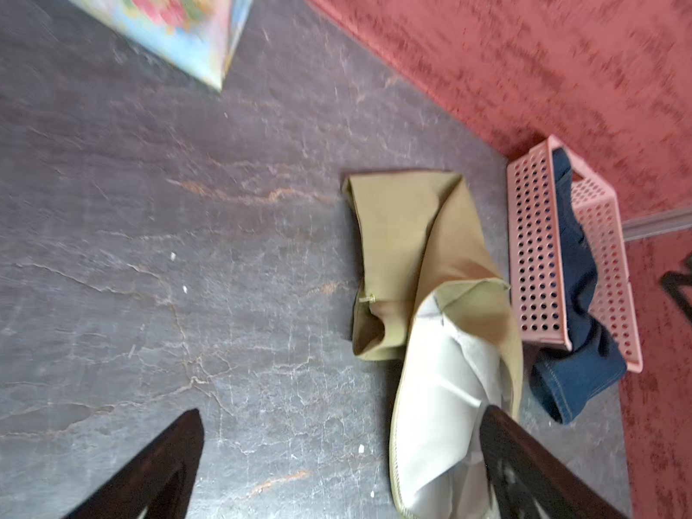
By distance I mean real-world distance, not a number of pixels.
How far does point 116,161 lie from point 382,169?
0.30 m

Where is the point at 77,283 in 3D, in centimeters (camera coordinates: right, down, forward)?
(-20.5, 1.7, 21.8)

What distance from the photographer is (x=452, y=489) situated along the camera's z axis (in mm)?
325

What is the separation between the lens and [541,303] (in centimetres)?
44.6

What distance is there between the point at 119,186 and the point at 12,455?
188 mm

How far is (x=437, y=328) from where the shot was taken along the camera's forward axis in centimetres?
33.8

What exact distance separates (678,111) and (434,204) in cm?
43.3

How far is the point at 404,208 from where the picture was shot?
1.243 feet

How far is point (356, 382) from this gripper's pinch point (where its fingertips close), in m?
0.24

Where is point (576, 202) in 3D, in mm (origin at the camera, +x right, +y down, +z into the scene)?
(498, -116, 639)

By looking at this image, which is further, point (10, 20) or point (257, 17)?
point (257, 17)

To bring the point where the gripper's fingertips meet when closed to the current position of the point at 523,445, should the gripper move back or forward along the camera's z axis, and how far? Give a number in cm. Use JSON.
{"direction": "back", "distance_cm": 1.9}

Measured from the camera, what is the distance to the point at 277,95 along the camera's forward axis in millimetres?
341

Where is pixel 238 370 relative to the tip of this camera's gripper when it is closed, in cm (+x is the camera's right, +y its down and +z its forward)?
(-9.6, 4.4, 17.0)

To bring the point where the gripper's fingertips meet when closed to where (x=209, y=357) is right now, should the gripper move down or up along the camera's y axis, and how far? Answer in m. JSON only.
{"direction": "down", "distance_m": 0.030}

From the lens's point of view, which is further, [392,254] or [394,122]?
[394,122]

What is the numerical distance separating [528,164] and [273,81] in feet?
1.49

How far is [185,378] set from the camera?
242 millimetres

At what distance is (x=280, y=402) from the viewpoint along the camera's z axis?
27.8 cm

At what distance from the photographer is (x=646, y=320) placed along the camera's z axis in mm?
679

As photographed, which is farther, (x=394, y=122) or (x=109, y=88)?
(x=394, y=122)

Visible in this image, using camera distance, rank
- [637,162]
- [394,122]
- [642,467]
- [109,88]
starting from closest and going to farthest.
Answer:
[109,88], [394,122], [637,162], [642,467]

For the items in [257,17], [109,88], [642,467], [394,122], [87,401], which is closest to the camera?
[87,401]

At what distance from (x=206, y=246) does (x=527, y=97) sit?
0.54m

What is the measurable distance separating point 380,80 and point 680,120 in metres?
0.49

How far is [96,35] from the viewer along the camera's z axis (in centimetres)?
25.7

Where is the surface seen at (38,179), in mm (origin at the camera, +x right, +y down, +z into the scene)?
(-235, -57, 218)
